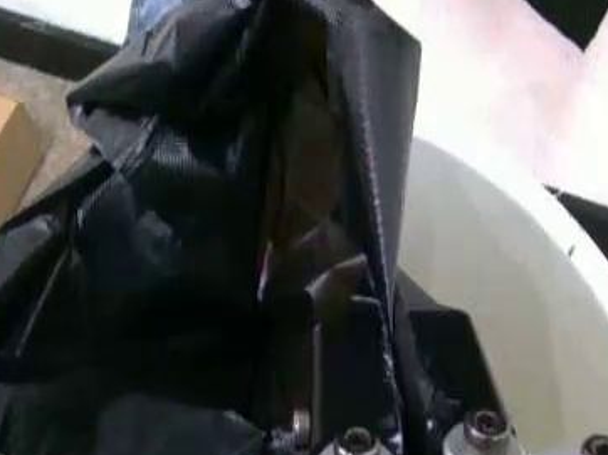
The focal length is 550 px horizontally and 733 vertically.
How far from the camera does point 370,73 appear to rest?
0.122 metres

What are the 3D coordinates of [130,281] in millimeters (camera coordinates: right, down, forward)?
(-66, 15, 207)

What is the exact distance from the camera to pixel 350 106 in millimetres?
121

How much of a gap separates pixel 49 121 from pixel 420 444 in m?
0.591

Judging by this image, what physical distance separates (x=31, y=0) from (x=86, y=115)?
450 millimetres

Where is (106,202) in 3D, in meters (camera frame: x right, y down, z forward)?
(-0.072, -0.007, 0.201)

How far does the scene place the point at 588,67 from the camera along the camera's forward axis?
0.417m

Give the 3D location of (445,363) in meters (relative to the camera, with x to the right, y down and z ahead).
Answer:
(0.027, 0.020, 0.104)

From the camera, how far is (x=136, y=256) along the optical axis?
0.675 ft

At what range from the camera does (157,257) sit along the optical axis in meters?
0.207

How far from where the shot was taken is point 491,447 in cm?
8.6

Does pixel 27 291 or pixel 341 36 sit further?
pixel 27 291

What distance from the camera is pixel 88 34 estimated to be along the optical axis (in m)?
0.579

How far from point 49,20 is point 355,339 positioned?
1.895ft

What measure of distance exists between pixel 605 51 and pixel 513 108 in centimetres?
7.7

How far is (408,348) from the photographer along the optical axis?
10.8 centimetres

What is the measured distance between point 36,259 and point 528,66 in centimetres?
37.6

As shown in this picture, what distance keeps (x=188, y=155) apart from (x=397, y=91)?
3.63 inches

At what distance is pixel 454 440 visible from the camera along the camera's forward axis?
8.9 cm
